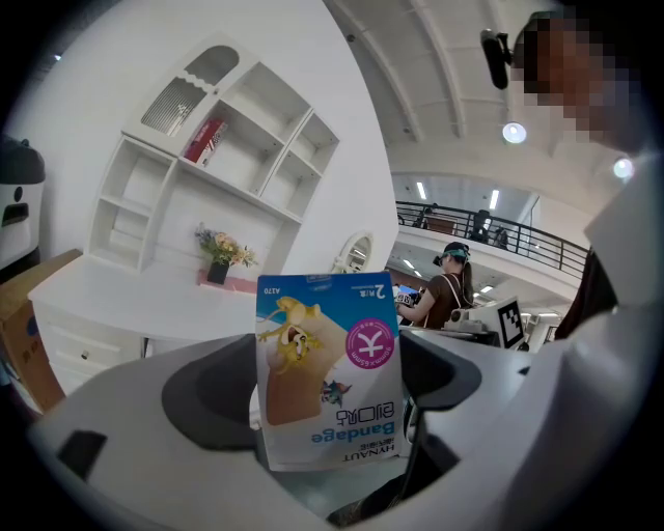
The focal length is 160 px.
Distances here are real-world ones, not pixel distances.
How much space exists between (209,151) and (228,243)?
444mm

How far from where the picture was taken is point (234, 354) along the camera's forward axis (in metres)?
0.063

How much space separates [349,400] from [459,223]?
4.783 m

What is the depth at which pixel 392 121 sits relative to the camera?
148.08 inches

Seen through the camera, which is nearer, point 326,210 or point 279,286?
point 279,286

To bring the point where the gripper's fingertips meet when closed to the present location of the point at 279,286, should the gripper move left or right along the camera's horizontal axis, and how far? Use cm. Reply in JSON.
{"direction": "left", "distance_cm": 4.0}

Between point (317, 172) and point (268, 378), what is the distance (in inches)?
39.45

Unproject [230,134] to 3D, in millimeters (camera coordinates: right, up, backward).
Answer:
(-573, 730, -648)

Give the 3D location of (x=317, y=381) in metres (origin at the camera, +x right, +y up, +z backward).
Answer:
(-0.008, -0.067, -0.075)

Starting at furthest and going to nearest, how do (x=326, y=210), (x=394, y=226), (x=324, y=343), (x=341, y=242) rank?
(x=394, y=226)
(x=341, y=242)
(x=326, y=210)
(x=324, y=343)

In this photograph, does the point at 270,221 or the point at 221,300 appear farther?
the point at 270,221

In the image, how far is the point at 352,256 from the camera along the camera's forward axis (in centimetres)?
176.5

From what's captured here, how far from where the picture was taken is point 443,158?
3.668 meters

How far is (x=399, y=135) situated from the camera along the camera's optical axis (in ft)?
13.684

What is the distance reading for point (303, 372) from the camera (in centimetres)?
7.7

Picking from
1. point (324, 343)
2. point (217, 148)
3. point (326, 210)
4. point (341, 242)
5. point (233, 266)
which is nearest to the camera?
point (324, 343)

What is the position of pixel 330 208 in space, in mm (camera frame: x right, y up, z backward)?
(-10, 475, -1347)

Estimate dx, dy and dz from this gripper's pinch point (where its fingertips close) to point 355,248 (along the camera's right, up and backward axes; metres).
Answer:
(0.264, 0.213, -1.657)

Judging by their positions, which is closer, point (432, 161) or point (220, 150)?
point (220, 150)

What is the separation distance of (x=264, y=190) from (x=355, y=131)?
1197 mm

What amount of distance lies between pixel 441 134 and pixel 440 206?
2.762 m

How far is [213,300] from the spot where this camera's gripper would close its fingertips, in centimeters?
74.3

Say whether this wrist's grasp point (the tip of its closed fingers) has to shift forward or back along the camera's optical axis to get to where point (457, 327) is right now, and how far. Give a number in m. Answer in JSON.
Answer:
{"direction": "forward", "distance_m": 0.075}

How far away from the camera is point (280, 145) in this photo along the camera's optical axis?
2.285 ft

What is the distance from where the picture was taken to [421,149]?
13.457 feet

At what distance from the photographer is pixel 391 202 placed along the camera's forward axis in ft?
6.837

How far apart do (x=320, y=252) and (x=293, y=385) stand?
1.357m
